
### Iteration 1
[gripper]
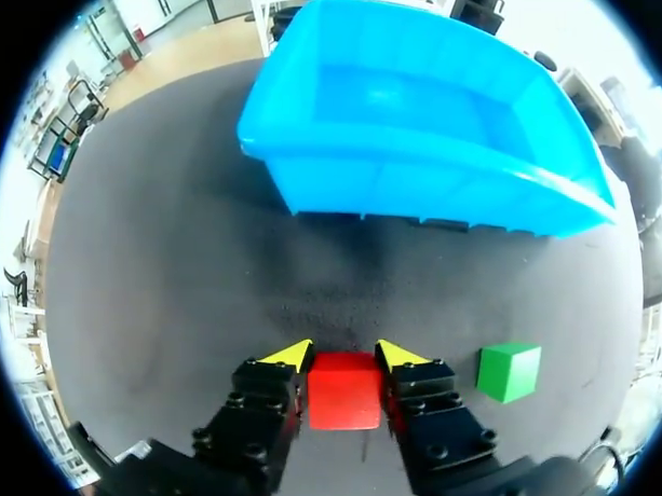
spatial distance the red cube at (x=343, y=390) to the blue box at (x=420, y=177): 3 inches.
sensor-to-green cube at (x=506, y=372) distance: 3 inches.

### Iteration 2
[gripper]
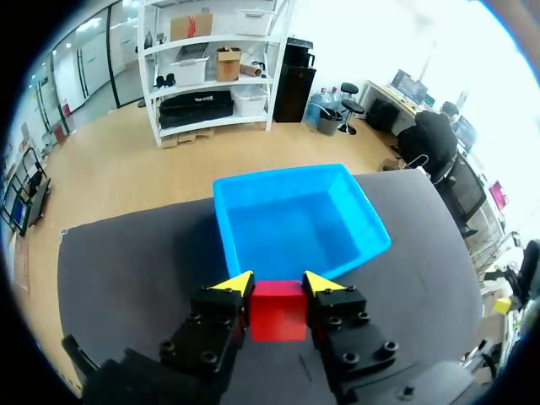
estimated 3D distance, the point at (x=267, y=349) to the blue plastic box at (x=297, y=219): 8 inches.
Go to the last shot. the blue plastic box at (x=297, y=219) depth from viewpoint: 12 inches.
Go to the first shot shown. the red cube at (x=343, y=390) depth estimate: 3 inches.

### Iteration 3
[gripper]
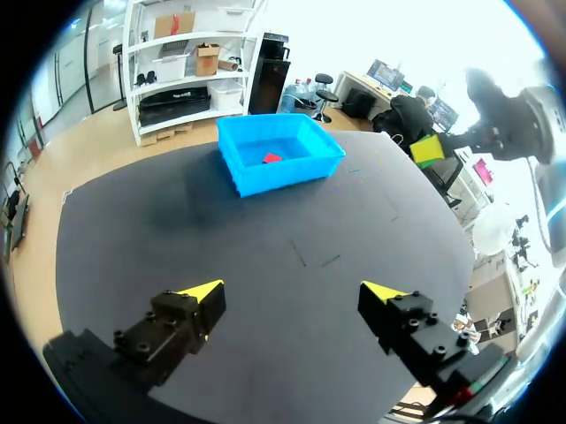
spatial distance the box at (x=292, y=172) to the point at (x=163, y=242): 10 inches.

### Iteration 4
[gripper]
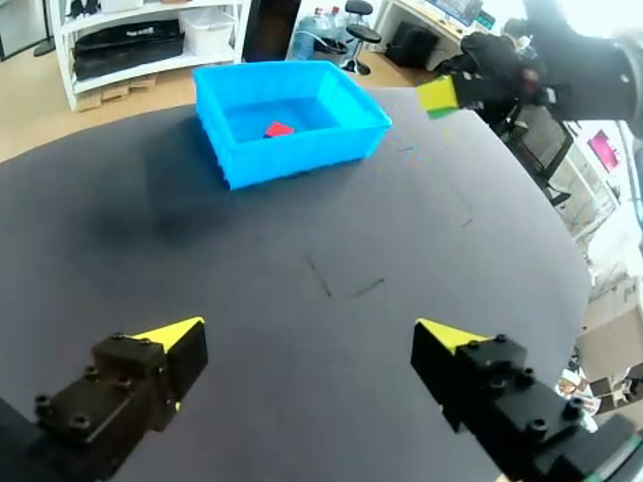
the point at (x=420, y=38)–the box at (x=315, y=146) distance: 111 inches.
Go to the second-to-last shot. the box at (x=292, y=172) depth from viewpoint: 13 inches.
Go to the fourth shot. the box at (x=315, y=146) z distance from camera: 13 inches.
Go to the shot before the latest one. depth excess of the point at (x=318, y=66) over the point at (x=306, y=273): 60 inches.
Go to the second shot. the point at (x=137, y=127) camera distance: 58 inches.
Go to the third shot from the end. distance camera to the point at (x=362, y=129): 86 inches.
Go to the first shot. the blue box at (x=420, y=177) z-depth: 3 inches.
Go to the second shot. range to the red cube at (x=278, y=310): 3 inches.
